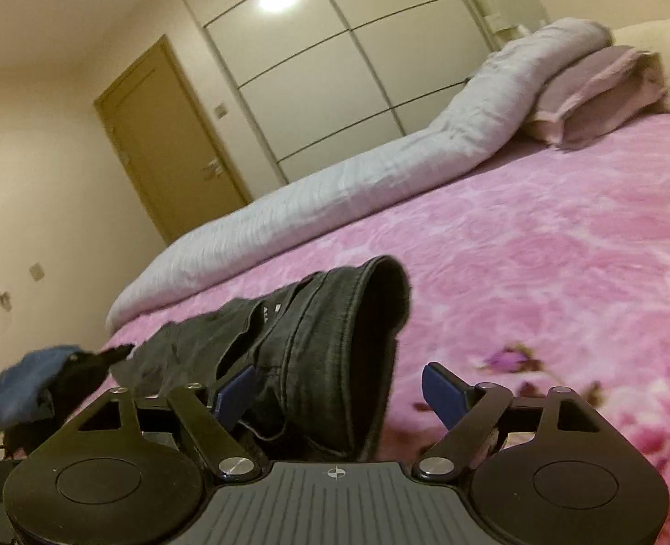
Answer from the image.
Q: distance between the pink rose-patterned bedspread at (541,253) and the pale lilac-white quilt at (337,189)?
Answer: About 57.7 centimeters
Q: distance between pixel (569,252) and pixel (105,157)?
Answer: About 305.2 centimeters
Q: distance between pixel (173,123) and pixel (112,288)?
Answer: About 129.4 centimeters
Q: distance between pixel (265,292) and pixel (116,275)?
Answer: About 194.2 centimeters
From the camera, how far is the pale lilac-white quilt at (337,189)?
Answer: About 87.3 centimeters
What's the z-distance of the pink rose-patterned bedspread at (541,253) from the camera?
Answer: About 40.1 centimeters
